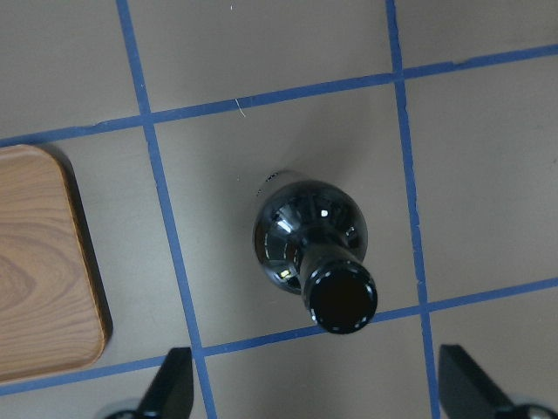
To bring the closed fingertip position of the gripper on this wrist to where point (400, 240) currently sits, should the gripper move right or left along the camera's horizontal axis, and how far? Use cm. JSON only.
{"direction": "right", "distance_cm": 10.9}

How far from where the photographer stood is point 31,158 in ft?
1.223

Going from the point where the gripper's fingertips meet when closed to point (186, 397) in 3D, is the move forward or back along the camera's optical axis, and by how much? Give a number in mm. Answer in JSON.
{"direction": "back", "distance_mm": 23}

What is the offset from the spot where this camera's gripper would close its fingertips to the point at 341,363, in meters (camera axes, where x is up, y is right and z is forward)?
(-0.107, 0.051, 0.272)

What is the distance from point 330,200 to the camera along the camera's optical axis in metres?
0.240

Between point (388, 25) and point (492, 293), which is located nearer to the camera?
point (388, 25)

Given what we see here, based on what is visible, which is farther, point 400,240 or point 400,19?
point 400,240

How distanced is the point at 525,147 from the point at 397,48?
166 mm

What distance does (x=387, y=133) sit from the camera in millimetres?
394

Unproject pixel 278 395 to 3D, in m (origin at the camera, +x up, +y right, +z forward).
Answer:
(-0.201, -0.005, 0.434)

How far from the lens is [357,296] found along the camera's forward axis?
15.2cm

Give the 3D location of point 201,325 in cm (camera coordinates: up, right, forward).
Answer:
(-12.0, -8.3, 41.4)

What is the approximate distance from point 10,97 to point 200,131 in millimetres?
173

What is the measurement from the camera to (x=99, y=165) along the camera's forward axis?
381 mm

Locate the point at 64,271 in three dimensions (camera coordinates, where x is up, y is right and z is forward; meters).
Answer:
(-0.061, -0.213, 0.392)

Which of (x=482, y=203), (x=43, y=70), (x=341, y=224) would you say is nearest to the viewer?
(x=341, y=224)

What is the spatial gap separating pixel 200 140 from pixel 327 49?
0.147 m

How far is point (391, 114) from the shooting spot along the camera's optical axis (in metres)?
0.391

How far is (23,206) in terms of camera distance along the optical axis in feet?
1.247

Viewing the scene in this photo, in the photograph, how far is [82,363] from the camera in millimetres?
404

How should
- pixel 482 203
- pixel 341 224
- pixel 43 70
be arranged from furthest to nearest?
pixel 482 203 > pixel 43 70 > pixel 341 224

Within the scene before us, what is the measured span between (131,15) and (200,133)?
0.119 m

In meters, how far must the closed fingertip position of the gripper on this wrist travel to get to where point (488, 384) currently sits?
0.065

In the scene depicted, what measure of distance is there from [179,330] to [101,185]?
164mm

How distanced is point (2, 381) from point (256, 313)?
10.52 inches

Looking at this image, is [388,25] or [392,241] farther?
[392,241]

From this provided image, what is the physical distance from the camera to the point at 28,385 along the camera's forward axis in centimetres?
41.2
